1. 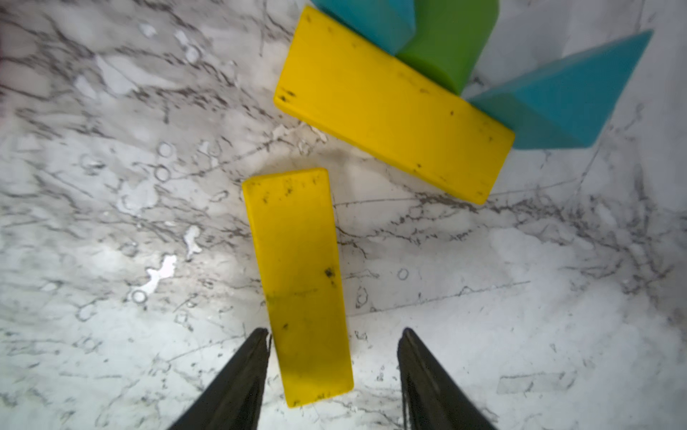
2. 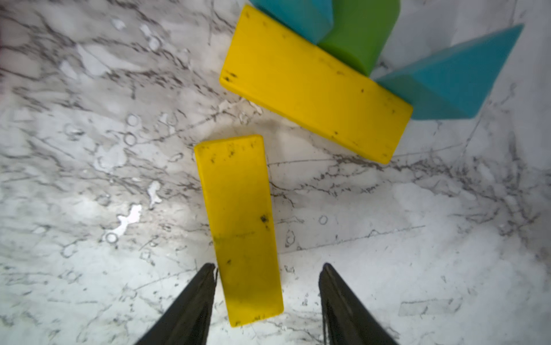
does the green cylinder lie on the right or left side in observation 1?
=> right
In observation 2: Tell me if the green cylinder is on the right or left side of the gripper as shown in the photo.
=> right
